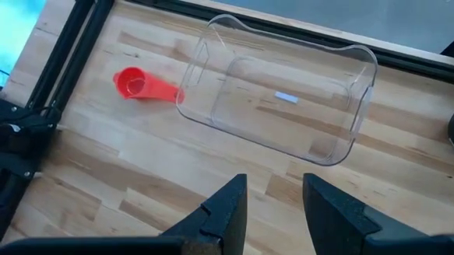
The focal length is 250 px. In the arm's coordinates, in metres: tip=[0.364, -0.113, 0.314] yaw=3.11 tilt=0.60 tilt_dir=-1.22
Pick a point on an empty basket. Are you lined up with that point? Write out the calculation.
Empty basket: pixel (277, 98)
Going straight down, the gripper lands at: (309, 187)
Offset right in the picture ≈ -0.050 m
Offset up in the picture ≈ 0.156 m
Picture right, in the arm's axes = (cos(yaw), sin(yaw)) = (cos(3.11), sin(3.11)) = (-1.000, 0.032)
Picture up, in the arm's axes = (-sin(yaw), cos(yaw)) = (-0.032, -1.000)
Move = offset right × picture right + offset up × picture up = -0.050 × (-1.000, 0.032) + 0.156 × (-0.032, -1.000) = (0.045, -0.158) m
New position = tip + move = (0.364, -0.113) + (0.045, -0.158) = (0.409, -0.271) m
Length of the move = √(0.045² + (-0.158)²) = 0.164 m
Lined up (within 0.02 m)? 0.164 ≥ 0.02, so no
